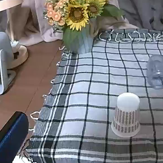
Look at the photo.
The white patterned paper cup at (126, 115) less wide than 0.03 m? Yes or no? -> No.
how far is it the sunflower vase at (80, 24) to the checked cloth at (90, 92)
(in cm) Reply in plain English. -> From the sunflower vase at (80, 24) to the checked cloth at (90, 92) it is 23.3 cm.
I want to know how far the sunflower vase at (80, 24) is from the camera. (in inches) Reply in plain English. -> Relative to the camera, the sunflower vase at (80, 24) sits at a depth of 23.1 in.
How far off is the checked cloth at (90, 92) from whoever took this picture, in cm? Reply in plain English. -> The checked cloth at (90, 92) has a depth from the camera of 53.2 cm.
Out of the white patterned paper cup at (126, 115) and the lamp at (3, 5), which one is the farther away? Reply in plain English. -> Between the white patterned paper cup at (126, 115) and the lamp at (3, 5), the object deeper in the scene is the lamp.
